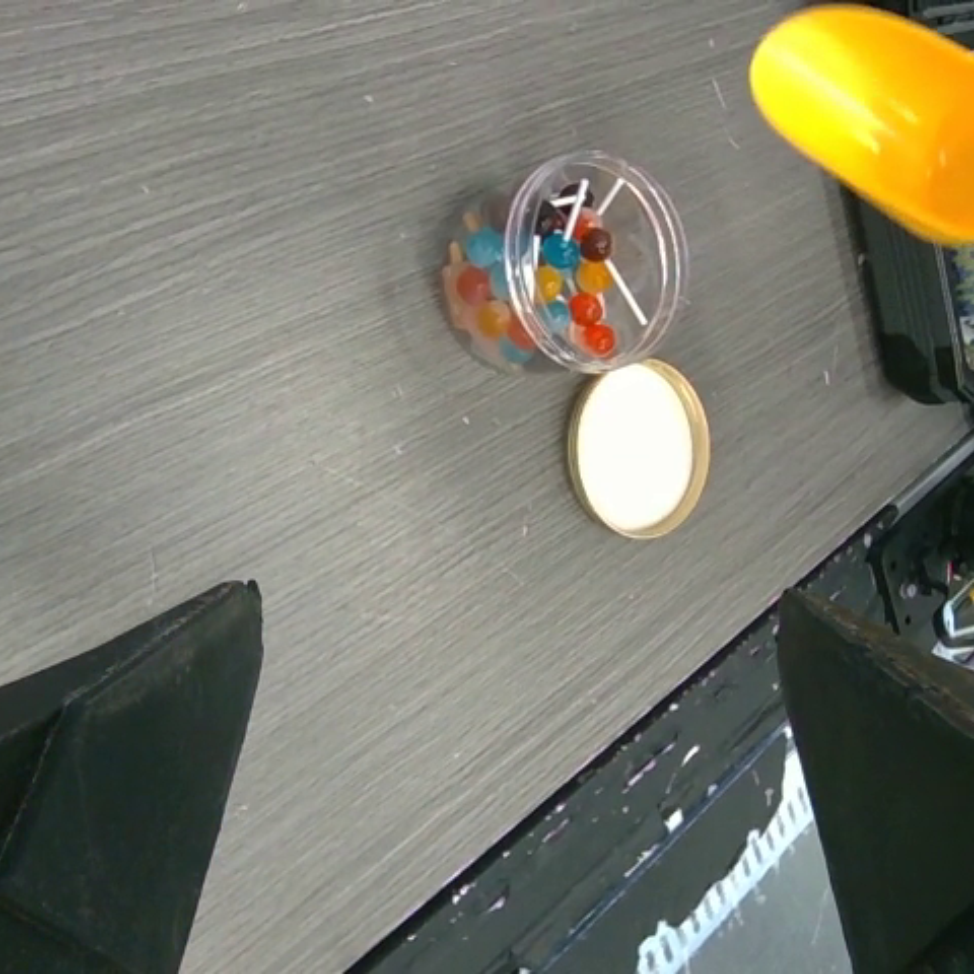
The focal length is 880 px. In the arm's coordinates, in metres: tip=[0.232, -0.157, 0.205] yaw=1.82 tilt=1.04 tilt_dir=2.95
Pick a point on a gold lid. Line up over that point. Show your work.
Gold lid: at (593, 475)
Going straight down, the gripper lands at: (197, 554)
Gap right in the picture ≈ 0.177 m
Gap up in the picture ≈ 0.032 m
Picture right, in the arm's axes = (cos(yaw), sin(yaw)) = (cos(1.82), sin(1.82)) = (-0.247, 0.969)
Picture up, in the arm's axes = (-sin(yaw), cos(yaw)) = (-0.969, -0.247)
Move = gap right × picture right + gap up × picture up = 0.177 × (-0.247, 0.969) + 0.032 × (-0.969, -0.247) = (-0.075, 0.164) m
Goal = tip + move = (0.232, -0.157) + (-0.075, 0.164) = (0.157, 0.007) m
Length of the move = √((-0.075)² + 0.164²) = 0.180 m
Lined up to begin with (within 0.02 m)? 0.180 ≥ 0.02, so no
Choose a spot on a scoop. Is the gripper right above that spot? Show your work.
Scoop: at (946, 141)
Going straight down, the gripper lands at: (197, 554)
Gap right in the picture ≈ 0.228 m
Gap up in the picture ≈ 0.153 m
Picture right, in the arm's axes = (cos(yaw), sin(yaw)) = (cos(1.82), sin(1.82)) = (-0.247, 0.969)
Picture up, in the arm's axes = (-sin(yaw), cos(yaw)) = (-0.969, -0.247)
Move = gap right × picture right + gap up × picture up = 0.228 × (-0.247, 0.969) + 0.153 × (-0.969, -0.247) = (-0.205, 0.183) m
Goal = tip + move = (0.232, -0.157) + (-0.205, 0.183) = (0.027, 0.026) m
Length of the move = √((-0.205)² + 0.183²) = 0.275 m
Lined up (within 0.02 m)? 0.275 ≥ 0.02, so no
